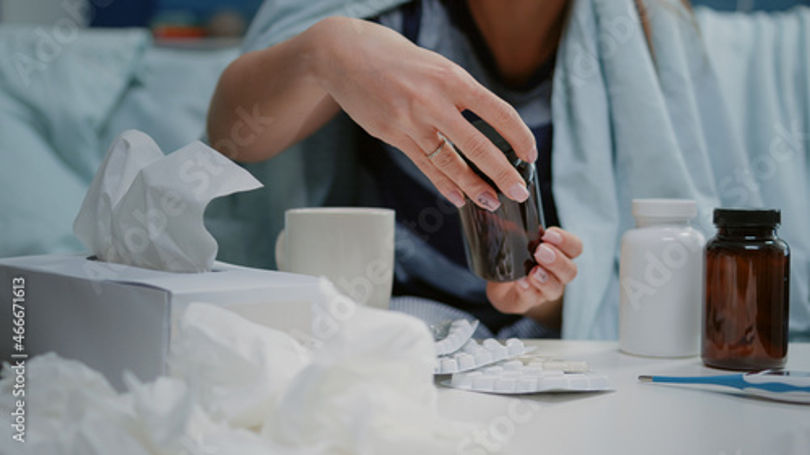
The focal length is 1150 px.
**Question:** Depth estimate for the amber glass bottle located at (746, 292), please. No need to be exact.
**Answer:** 78 centimeters

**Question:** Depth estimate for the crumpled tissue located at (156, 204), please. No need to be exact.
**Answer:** 69 centimeters

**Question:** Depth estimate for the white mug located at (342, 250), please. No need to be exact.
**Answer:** 84 centimeters

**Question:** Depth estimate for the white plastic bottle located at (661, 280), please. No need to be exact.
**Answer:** 83 centimeters

